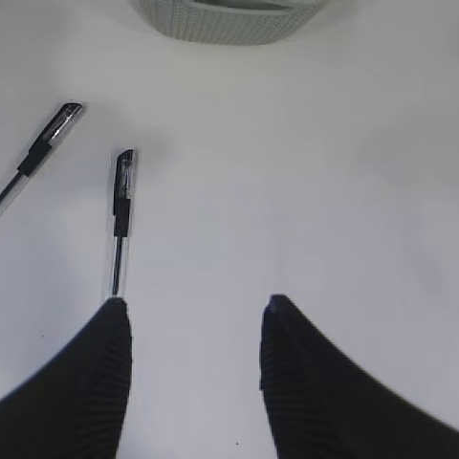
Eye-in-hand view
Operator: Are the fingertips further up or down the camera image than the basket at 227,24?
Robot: Down
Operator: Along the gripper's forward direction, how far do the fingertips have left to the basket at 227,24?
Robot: About 10.1in
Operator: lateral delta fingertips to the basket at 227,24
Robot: 1.1in right
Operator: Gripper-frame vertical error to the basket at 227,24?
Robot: 2.2in up
